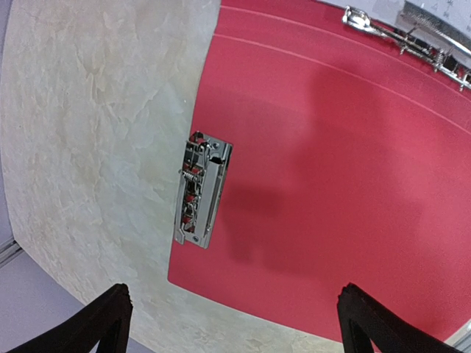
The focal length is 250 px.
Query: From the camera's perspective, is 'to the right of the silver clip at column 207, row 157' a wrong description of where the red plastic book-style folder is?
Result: no
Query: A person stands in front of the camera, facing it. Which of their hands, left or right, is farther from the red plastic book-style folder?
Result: right
